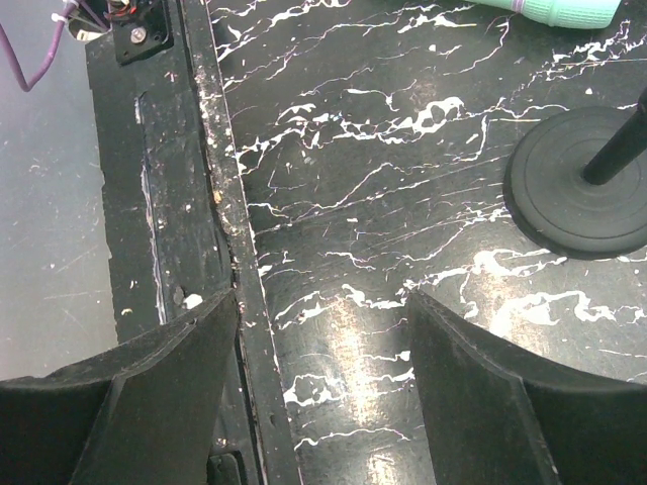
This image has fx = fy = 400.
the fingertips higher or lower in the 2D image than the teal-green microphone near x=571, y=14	lower
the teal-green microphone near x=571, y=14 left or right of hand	right
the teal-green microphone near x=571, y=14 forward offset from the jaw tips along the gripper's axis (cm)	22.9
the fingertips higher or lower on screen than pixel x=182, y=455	higher
